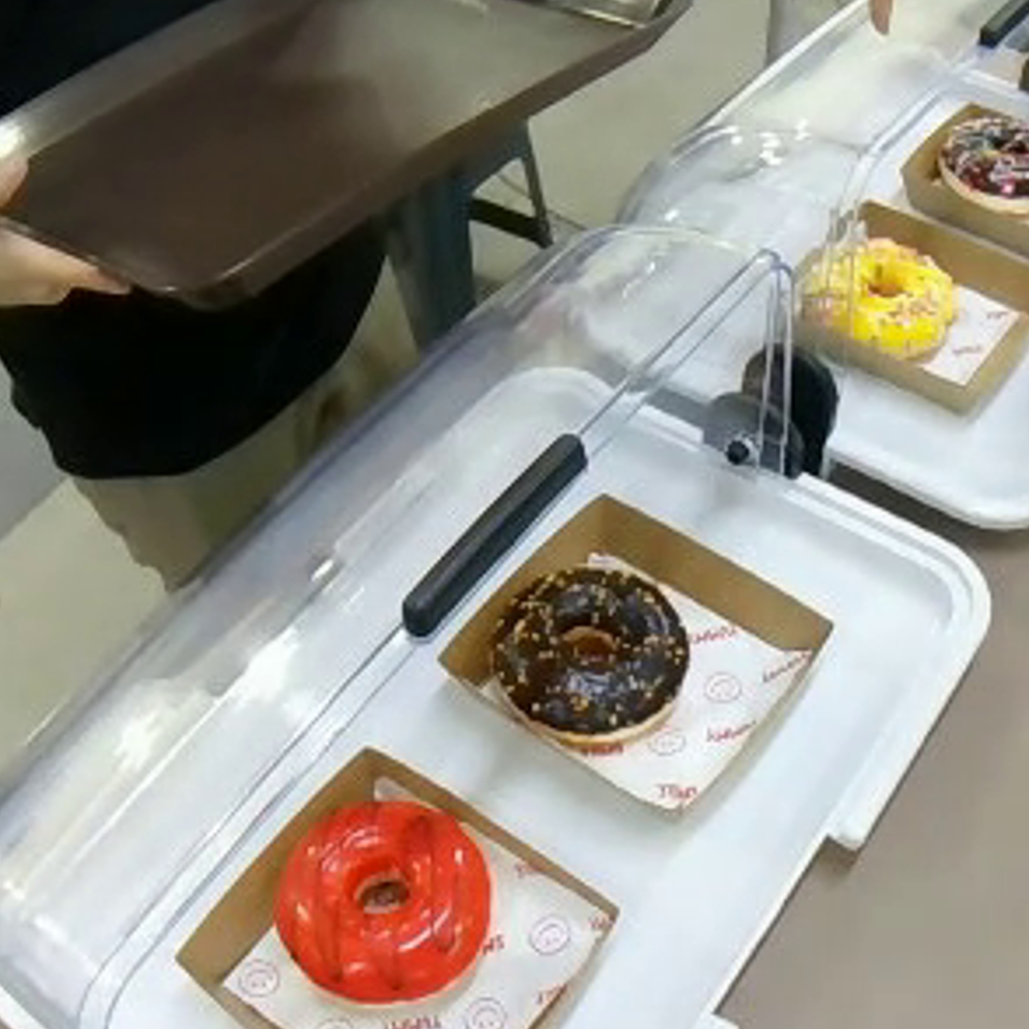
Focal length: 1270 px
Prompt: Should a centred tool travel towards or away from the left side of the frame to grab the yellow sprinkled donut @ (904,299)?
Response: away from

Prompt: Would the yellow sprinkled donut @ (904,299) appear on the left or right if this photo were shown unmirrored?
Response: right

Prompt: Taking horizontal pixel position as a number rising toward the right, does the red donut @ (386,887) score lower than the chocolate donut @ (586,649)?
Response: yes

Prompt: Which way would a fan aimed from the chocolate donut @ (586,649) at the red donut @ (386,887) push the air, right or left as seen by the camera?
Response: left

